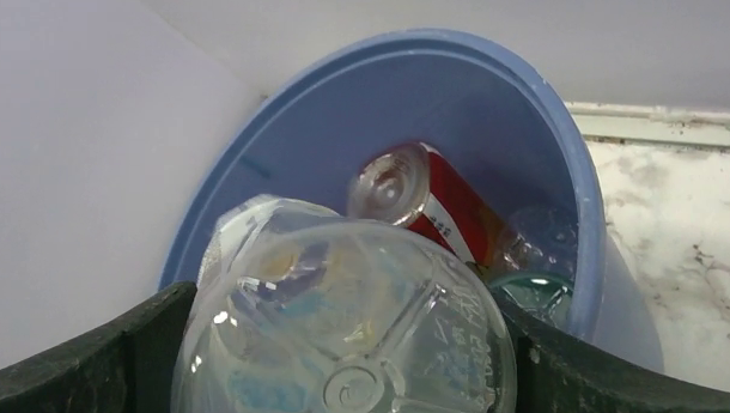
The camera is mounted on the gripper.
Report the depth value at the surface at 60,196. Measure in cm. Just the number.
70.2
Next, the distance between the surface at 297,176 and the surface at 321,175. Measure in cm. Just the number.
1.6
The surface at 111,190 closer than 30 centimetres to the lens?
No.
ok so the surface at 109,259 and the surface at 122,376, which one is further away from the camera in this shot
surface at 109,259
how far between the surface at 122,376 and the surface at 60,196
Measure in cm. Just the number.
71.3
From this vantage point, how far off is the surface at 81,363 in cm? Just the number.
8.5
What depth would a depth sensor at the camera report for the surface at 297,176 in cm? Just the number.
33.7
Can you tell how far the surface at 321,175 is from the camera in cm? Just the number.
34.2
